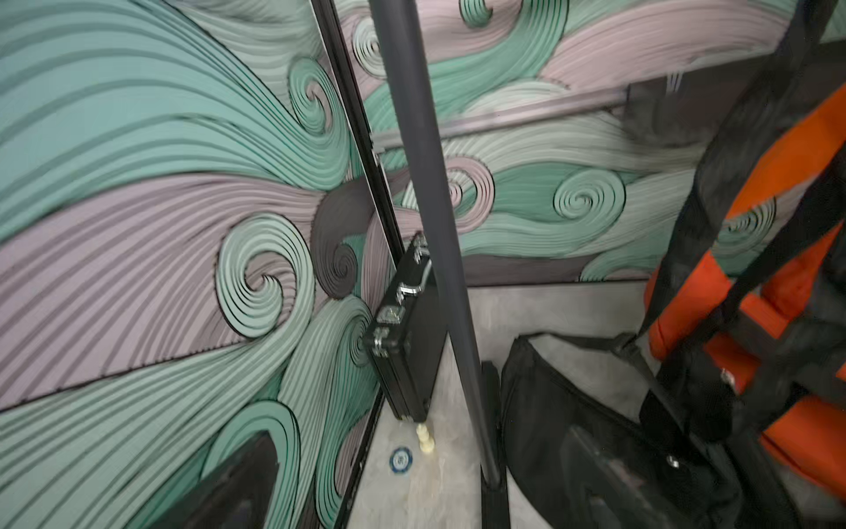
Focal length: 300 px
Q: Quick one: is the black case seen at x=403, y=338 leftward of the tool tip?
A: Yes
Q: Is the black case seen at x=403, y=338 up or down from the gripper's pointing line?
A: Down
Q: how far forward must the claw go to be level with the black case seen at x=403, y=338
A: 274mm
